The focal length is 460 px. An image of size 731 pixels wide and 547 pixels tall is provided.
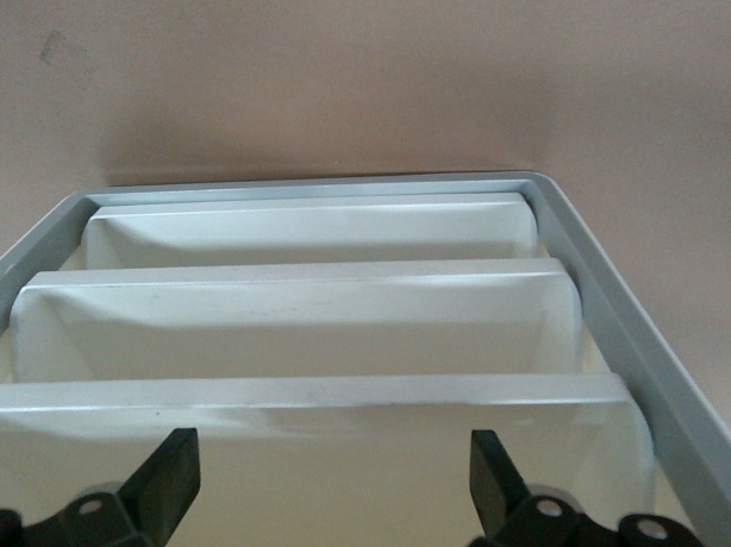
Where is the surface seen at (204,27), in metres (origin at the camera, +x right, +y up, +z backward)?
(-0.080, 0.122, -0.229)

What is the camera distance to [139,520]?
0.11m

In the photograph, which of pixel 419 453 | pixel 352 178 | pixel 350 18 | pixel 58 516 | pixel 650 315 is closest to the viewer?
pixel 58 516

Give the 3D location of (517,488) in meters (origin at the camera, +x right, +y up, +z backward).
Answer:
(0.038, -0.054, -0.114)

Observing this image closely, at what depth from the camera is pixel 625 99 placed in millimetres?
244

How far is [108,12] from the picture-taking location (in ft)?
0.74

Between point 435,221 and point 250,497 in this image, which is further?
point 435,221

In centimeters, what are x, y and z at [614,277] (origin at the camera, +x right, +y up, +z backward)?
(10.4, -0.2, -19.2)

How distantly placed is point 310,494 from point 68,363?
0.477ft

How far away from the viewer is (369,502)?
0.19 meters

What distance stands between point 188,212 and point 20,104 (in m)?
0.11

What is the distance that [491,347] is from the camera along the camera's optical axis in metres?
0.23

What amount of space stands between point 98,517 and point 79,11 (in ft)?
0.77

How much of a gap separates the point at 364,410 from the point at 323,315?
0.250ft

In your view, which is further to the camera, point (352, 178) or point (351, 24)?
point (352, 178)

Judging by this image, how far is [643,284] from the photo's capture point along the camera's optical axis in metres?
0.32

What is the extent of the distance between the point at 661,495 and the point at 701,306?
0.25 metres

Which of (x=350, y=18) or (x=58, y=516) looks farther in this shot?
(x=350, y=18)

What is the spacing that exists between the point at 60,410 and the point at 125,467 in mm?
38

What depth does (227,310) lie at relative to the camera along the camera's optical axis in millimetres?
220

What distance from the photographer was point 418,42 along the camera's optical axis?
0.23m

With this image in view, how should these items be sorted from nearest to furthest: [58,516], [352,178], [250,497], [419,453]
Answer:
[58,516] → [419,453] → [250,497] → [352,178]

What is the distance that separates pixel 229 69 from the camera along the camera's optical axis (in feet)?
0.79
